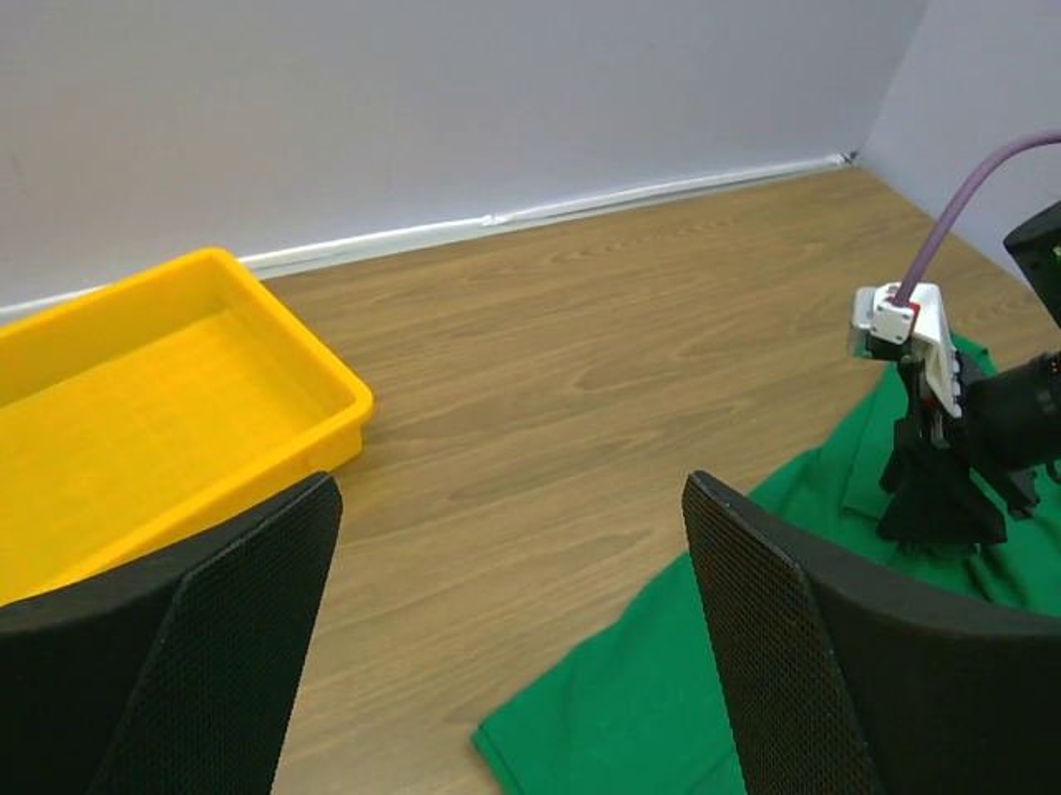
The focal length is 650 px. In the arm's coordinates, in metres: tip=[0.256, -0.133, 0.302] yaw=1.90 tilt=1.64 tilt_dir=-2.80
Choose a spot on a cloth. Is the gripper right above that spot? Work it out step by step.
Cloth: pixel (627, 716)
Going straight down, the gripper lands at: (489, 785)
Offset right in the image ≈ 0.082 m
Offset up in the image ≈ 0.039 m
Image right, in the arm's axes = (cos(yaw), sin(yaw)) = (cos(1.90), sin(1.90)) = (-0.323, 0.946)
Image up, in the arm's axes = (-sin(yaw), cos(yaw)) = (-0.946, -0.323)
Move = offset right · image right + offset up · image up = 0.082 · (-0.323, 0.946) + 0.039 · (-0.946, -0.323) = (-0.063, 0.065) m
Goal = tip + move = (0.256, -0.133) + (-0.063, 0.065) = (0.193, -0.068) m
Distance to move = √((-0.063)² + 0.065²) = 0.091 m
Lined up (within 0.02 m)? 0.091 ≥ 0.02, so no
